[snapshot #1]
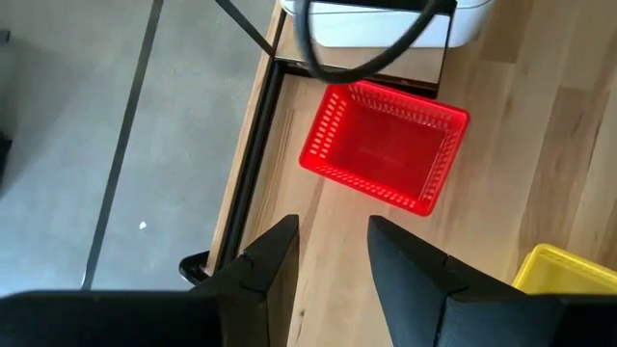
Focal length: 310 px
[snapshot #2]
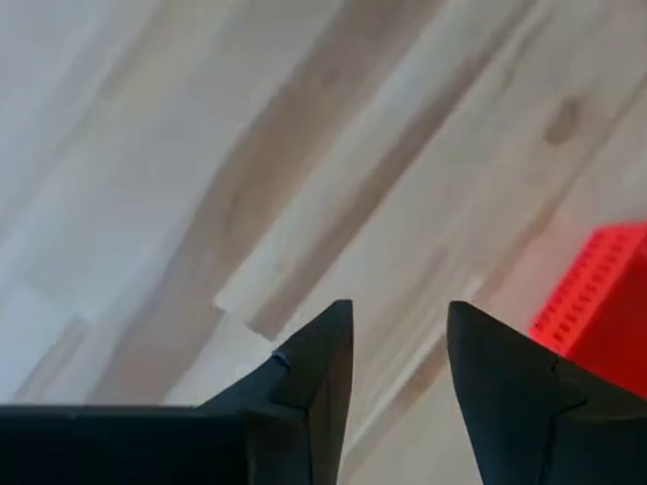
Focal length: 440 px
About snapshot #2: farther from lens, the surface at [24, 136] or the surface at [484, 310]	The surface at [484, 310]
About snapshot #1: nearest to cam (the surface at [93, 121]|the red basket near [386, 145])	The red basket near [386, 145]
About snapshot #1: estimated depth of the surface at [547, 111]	32.7 cm
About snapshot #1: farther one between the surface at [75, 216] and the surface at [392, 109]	The surface at [75, 216]
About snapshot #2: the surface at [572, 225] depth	28.1 cm
